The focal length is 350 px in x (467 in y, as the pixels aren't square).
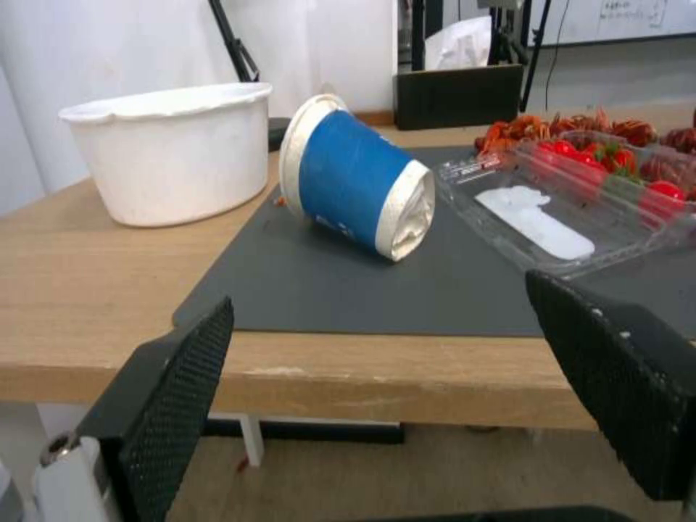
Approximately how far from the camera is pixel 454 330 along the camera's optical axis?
20.7cm

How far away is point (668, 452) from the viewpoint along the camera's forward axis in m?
0.07

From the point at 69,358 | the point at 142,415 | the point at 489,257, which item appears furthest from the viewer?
the point at 489,257

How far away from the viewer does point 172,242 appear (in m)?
0.34

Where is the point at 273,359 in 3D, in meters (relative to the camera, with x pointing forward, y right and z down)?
(0.201, -0.040, 0.040)

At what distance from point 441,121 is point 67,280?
0.59 m

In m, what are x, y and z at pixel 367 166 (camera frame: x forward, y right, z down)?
(0.267, 0.017, -0.056)

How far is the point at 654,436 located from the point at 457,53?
0.70m

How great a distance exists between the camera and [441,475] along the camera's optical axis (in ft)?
3.25

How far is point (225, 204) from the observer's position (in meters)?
0.39

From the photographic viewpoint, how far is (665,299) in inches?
8.33

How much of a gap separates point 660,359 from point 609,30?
108.91 inches

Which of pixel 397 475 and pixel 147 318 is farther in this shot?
pixel 397 475

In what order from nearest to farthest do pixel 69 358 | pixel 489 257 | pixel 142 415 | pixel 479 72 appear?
pixel 142 415 < pixel 69 358 < pixel 489 257 < pixel 479 72

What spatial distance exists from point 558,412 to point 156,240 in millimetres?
350

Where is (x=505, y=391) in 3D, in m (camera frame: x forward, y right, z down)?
(0.173, 0.080, 0.046)

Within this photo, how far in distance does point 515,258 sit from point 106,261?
1.143 ft

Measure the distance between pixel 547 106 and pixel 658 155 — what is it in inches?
97.71

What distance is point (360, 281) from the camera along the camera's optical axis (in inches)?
10.10

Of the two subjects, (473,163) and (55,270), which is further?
(473,163)

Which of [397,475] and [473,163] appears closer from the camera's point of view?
[473,163]

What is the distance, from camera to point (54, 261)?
0.33 m

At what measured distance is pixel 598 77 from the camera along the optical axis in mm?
2347
